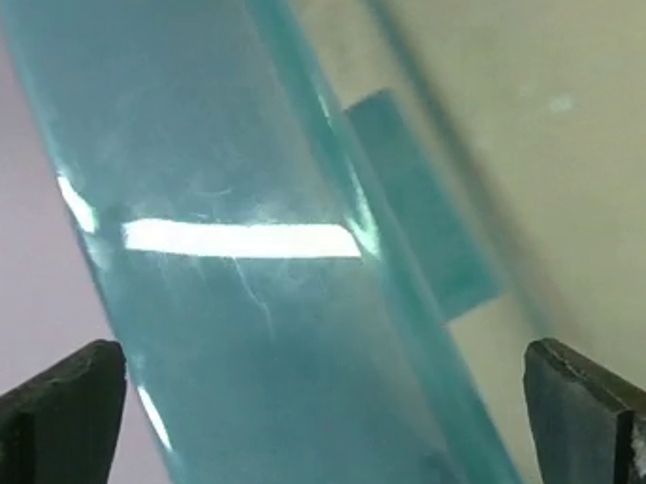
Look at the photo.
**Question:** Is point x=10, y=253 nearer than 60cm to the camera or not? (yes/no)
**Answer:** no

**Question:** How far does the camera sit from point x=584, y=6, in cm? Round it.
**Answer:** 27cm

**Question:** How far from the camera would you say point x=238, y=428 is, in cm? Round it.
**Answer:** 17cm

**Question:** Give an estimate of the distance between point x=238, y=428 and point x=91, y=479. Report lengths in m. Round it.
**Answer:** 0.05m

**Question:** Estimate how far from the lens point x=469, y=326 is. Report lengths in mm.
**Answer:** 469mm

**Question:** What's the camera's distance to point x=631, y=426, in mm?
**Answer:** 98mm

